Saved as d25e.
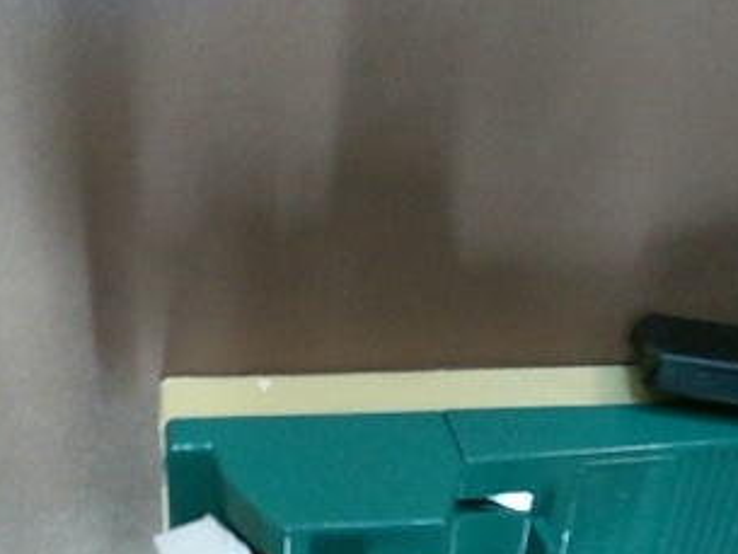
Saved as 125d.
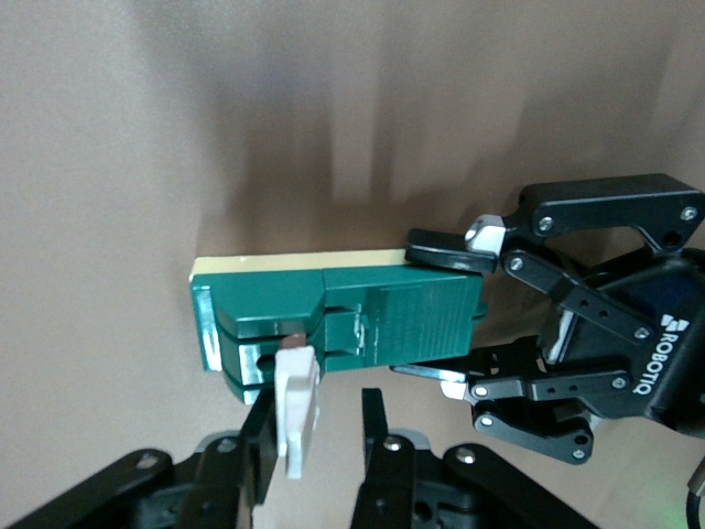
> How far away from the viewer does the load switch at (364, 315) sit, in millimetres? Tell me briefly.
Maybe 175 millimetres.
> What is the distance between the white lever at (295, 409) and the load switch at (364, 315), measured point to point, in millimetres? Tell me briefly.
About 49 millimetres.
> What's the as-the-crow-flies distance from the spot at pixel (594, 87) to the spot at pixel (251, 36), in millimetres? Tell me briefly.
roughly 136 millimetres
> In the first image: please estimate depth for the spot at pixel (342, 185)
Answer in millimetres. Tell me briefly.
Looks like 167 millimetres.
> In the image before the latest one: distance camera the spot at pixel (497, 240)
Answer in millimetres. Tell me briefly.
The camera is 178 millimetres from the spot at pixel (497, 240).
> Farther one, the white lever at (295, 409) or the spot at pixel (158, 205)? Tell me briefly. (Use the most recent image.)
The farther one is the spot at pixel (158, 205).
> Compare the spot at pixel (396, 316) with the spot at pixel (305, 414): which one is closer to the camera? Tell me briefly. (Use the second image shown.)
It's the spot at pixel (305, 414).
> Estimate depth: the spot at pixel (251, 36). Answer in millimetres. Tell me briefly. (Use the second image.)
About 145 millimetres.
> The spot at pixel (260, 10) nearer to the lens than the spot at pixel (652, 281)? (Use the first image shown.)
Yes.
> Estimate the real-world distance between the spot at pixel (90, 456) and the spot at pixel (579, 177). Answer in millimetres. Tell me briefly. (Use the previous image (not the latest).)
About 106 millimetres apart.
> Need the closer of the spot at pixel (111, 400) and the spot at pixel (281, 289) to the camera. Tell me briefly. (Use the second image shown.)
Going with the spot at pixel (281, 289).
